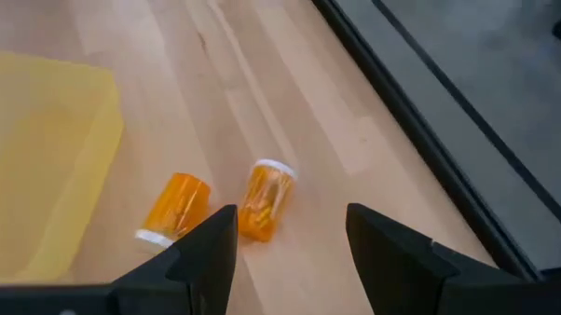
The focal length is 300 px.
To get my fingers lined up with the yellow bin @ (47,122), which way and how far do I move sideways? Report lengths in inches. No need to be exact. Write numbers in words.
nine inches to the left
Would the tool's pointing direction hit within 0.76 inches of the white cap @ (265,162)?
no
